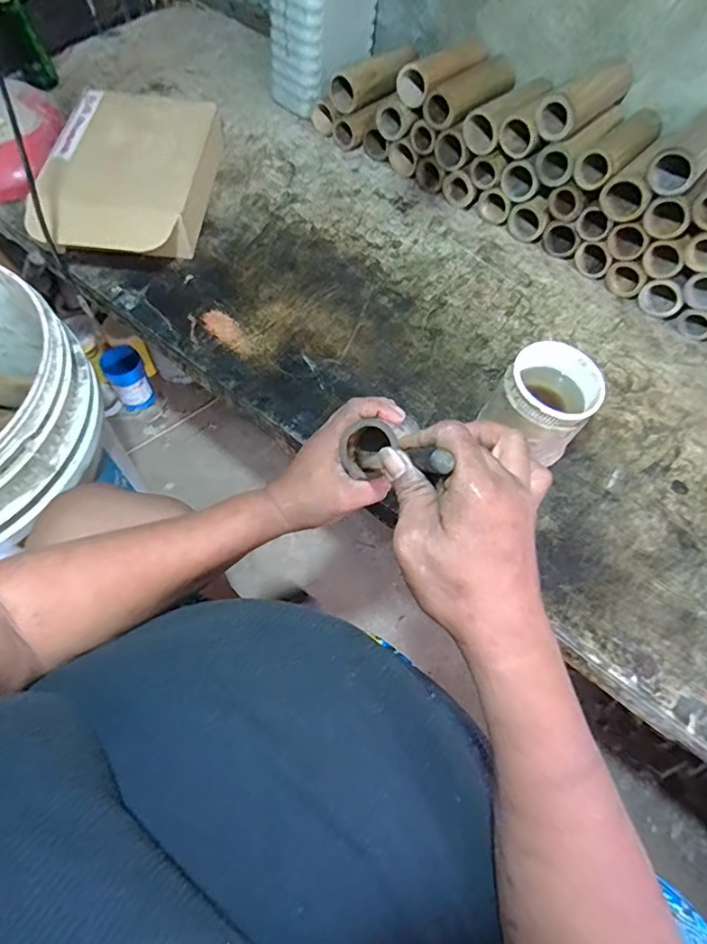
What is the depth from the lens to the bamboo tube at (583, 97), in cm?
72.7
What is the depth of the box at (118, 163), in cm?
77.2
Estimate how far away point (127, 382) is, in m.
1.19
